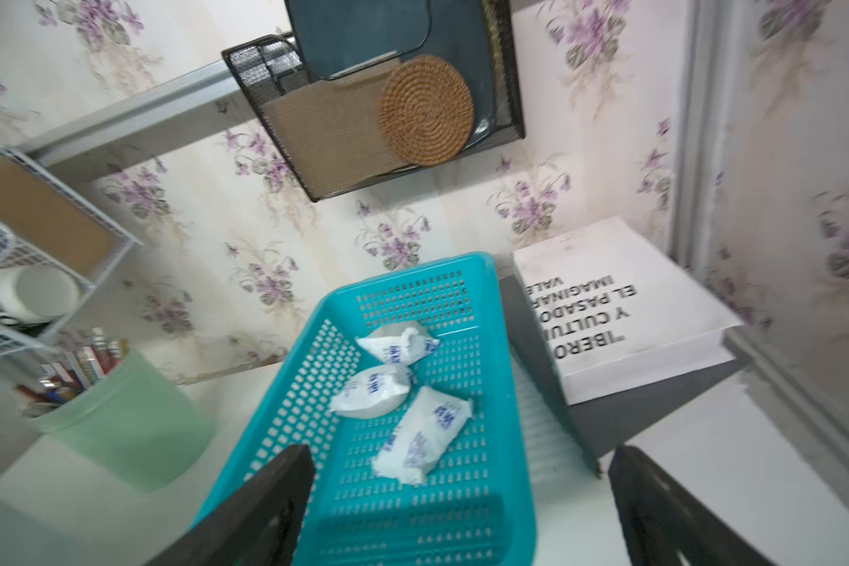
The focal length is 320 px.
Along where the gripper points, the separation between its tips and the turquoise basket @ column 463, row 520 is 4.2 in.
